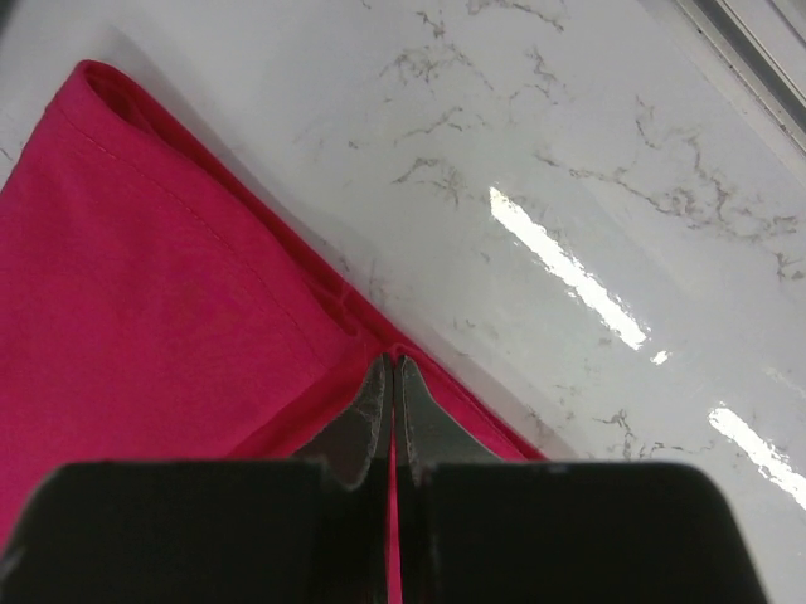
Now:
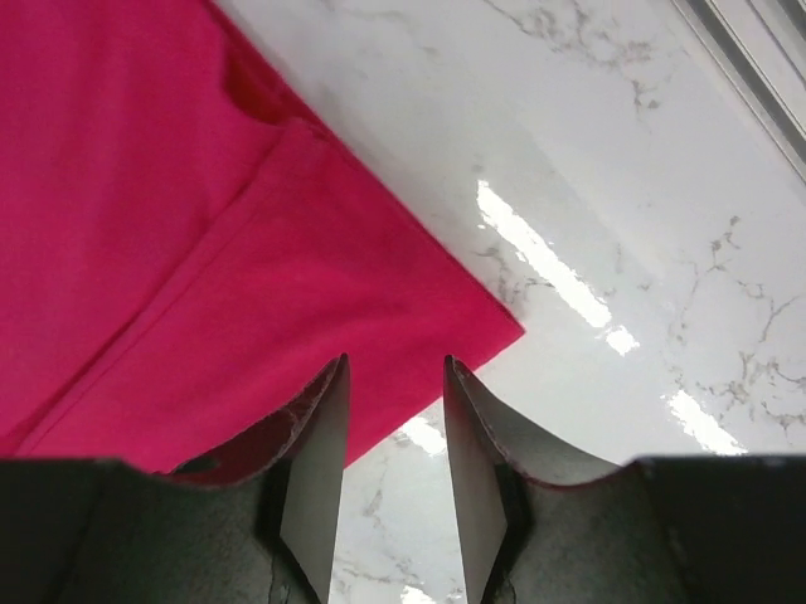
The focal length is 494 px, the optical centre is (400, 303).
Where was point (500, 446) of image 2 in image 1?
on the gripper
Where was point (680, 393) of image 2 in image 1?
out of view
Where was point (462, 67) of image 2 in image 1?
[593, 246]
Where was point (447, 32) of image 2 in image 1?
[578, 213]
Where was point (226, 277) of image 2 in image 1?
hidden
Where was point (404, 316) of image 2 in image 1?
hidden
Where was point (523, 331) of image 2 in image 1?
hidden
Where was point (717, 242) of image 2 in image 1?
out of view
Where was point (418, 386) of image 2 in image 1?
hidden
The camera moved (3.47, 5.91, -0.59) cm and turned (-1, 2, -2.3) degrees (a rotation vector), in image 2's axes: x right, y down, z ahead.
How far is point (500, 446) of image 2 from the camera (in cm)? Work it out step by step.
Match in image 1: it moves with the camera, so can't triangulate
Depth by eye ≈ 8.2 cm
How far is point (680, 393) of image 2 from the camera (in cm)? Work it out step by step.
Match in image 1: out of view, so can't triangulate
Depth by eye ≈ 19.8 cm
